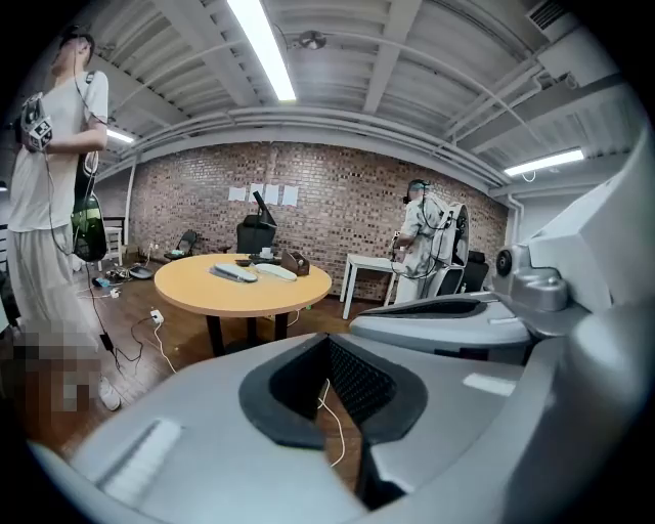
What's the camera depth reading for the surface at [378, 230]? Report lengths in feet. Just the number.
7.3
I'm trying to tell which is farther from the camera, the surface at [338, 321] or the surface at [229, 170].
surface at [229, 170]
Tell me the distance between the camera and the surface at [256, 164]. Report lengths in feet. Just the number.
6.8
